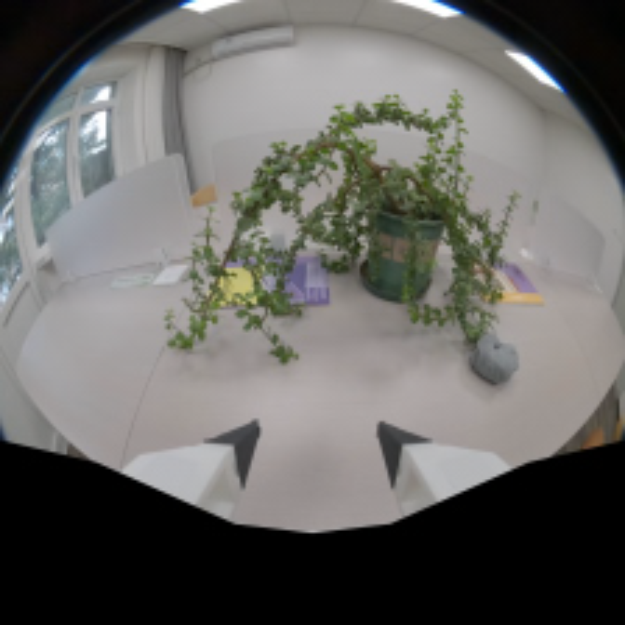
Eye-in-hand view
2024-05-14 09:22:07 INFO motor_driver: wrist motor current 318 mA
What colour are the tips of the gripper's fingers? Dark grey
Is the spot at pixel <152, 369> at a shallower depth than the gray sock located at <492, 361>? no
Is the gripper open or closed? Open
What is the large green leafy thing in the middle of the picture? Plant
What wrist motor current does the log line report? The log line reports a wrist motor current of 318 mA.
